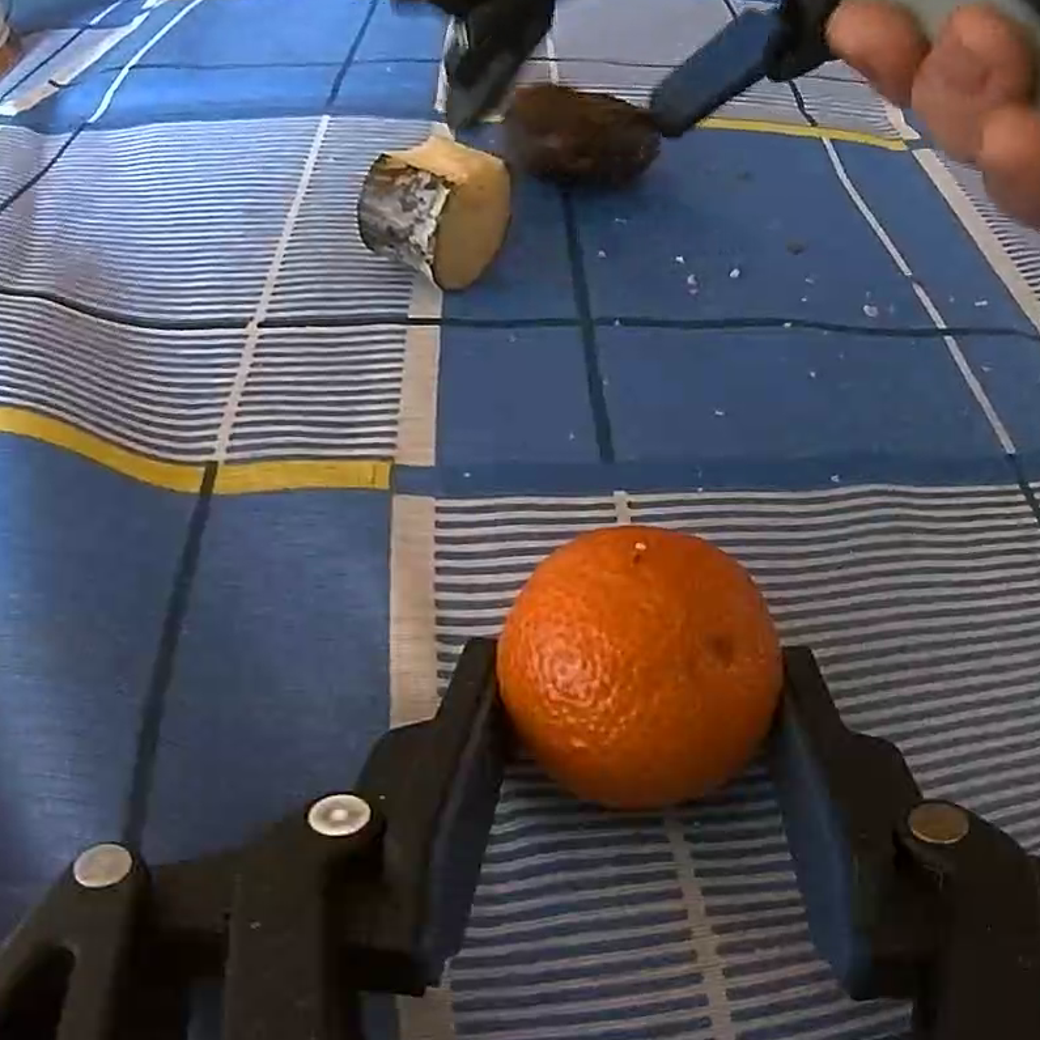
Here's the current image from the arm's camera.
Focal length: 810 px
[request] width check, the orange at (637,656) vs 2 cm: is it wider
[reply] Yes
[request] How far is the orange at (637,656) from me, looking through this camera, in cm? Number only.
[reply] 9.3
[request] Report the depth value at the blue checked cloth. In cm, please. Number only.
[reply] 13.6
